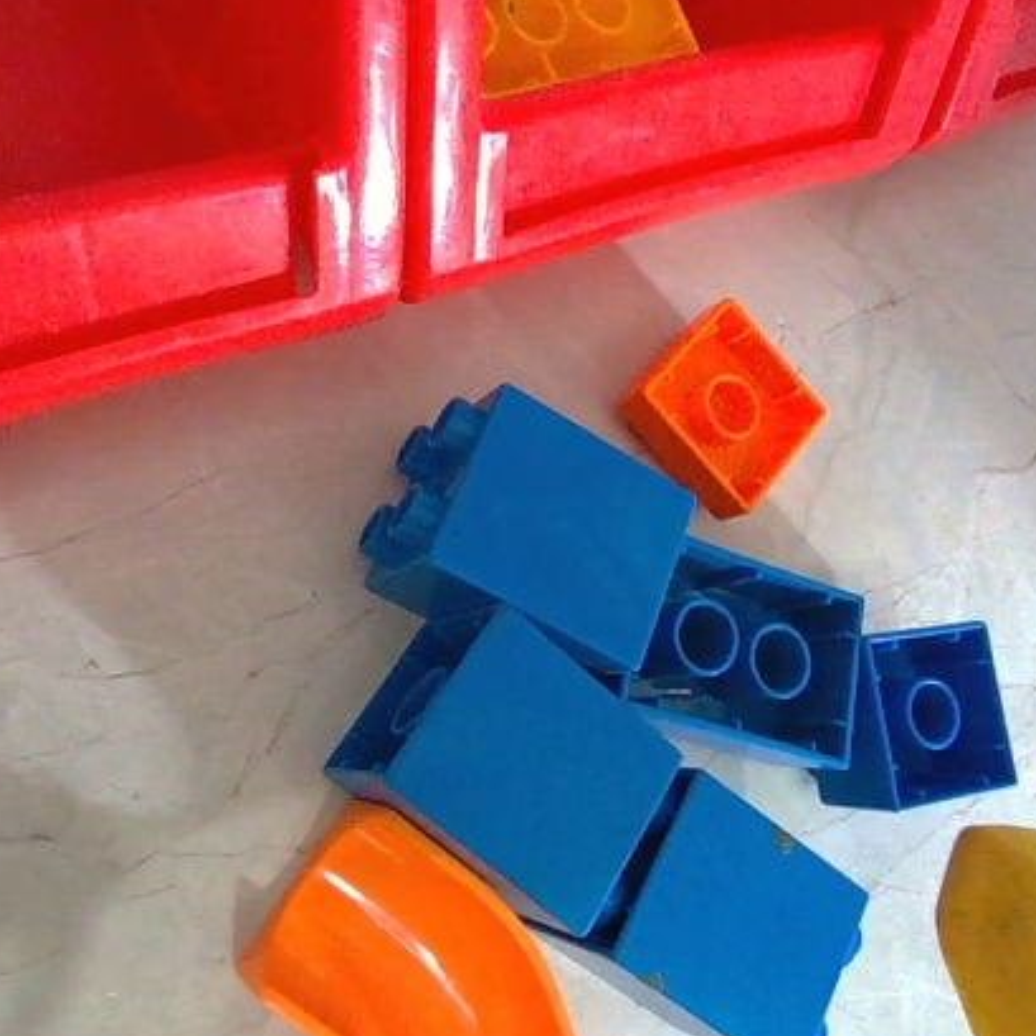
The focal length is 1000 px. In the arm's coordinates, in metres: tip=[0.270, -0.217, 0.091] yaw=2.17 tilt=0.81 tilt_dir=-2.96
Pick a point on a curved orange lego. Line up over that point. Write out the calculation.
Curved orange lego: at (391, 956)
Where the gripper would land: (259, 843)
Gap right in the picture ≈ 0.017 m
Gap up in the picture ≈ -0.015 m
Picture right, in the arm's axes = (cos(yaw), sin(yaw)) = (cos(2.17), sin(2.17)) = (-0.564, 0.826)
Picture up, in the arm's axes = (-sin(yaw), cos(yaw)) = (-0.826, -0.564)
Move = gap right · picture right + gap up · picture up = 0.017 · (-0.564, 0.826) + (-0.015) · (-0.826, -0.564) = (0.003, 0.023) m
New position = tip + move = (0.270, -0.217) + (0.003, 0.023) = (0.273, -0.194) m
Length of the move = √(0.003² + 0.023²) = 0.023 m
Already lined up (within 0.02 m)? 0.023 ≥ 0.02, so no
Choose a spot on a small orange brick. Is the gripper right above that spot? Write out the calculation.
Small orange brick: at (725, 411)
Where the gripper would land: (259, 843)
Gap right in the picture ≈ 0.089 m
Gap up in the picture ≈ 0.081 m
Picture right, in the arm's axes = (cos(yaw), sin(yaw)) = (cos(2.17), sin(2.17)) = (-0.564, 0.826)
Picture up, in the arm's axes = (-sin(yaw), cos(yaw)) = (-0.826, -0.564)
Move = gap right · picture right + gap up · picture up = 0.089 · (-0.564, 0.826) + 0.081 · (-0.826, -0.564) = (-0.117, 0.028) m
New position = tip + move = (0.270, -0.217) + (-0.117, 0.028) = (0.153, -0.189) m
Length of the move = √((-0.117)² + 0.028²) = 0.120 m
Lined up (within 0.02 m)? 0.120 ≥ 0.02, so no
